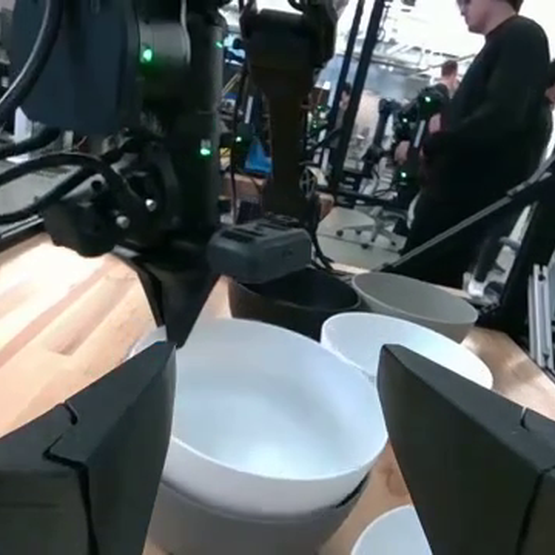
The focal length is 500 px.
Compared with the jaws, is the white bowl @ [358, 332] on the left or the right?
right
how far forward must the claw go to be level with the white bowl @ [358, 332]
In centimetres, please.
37.6 centimetres
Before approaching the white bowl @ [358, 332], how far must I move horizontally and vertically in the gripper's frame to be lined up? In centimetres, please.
right: 11.1 centimetres / down: 17.3 centimetres
